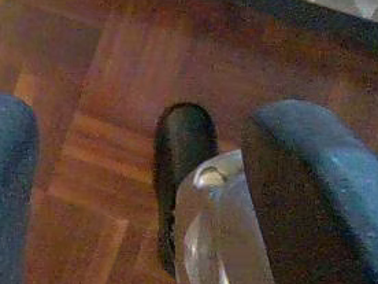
**distance camera the point at (103, 93)
Measure in centimetres.**
66.0 cm.

**Estimate the camera's range to the point at (126, 283). Measure in centimetres.**
69.4 cm.

**I need the actual distance from the point at (64, 204) to the point at (114, 275), not the on-screen one. Measure in centimetres.**
10.7 cm.

**How far is the point at (114, 275) from me, looking through this camera, in centimetres?**
69.1 cm.

**how far behind the point at (347, 201), depth-wise, is the point at (114, 252), in centimetres?**
61.3 cm.

**Judging from the image, how far is the point at (114, 252) from the point at (347, 201), in centimetres?**
63.7 cm.

**Which one is closer up, the point at (303, 106) or the point at (64, 204)?**
The point at (303, 106).

